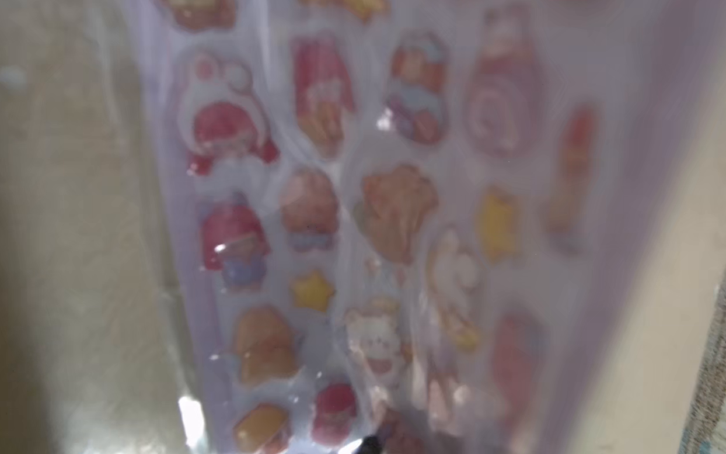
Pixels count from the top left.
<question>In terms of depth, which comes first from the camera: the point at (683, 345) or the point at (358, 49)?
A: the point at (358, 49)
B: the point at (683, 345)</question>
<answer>A</answer>
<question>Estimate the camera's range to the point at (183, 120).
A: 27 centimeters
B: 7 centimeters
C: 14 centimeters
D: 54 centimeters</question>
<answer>B</answer>
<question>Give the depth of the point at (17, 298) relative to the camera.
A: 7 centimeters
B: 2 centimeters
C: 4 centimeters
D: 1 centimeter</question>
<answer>A</answer>
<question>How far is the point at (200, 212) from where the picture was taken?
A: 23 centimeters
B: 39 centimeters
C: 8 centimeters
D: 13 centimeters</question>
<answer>C</answer>
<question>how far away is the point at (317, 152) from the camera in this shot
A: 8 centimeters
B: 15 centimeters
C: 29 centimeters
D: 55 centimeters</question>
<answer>A</answer>
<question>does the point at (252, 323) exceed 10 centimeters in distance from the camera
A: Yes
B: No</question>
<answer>B</answer>
